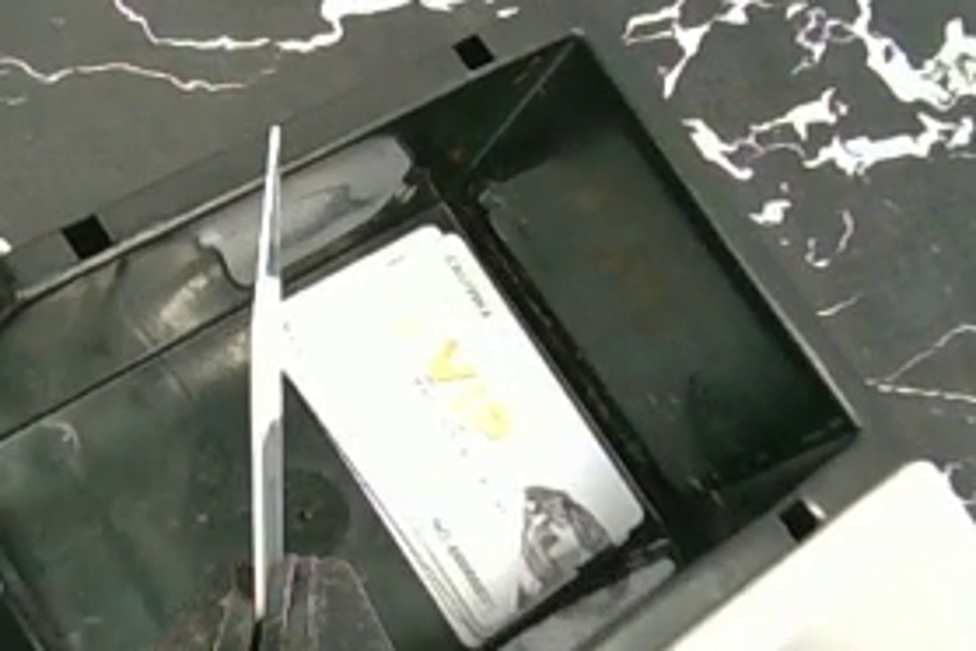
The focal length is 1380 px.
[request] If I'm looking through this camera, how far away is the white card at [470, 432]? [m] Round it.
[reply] 0.33 metres
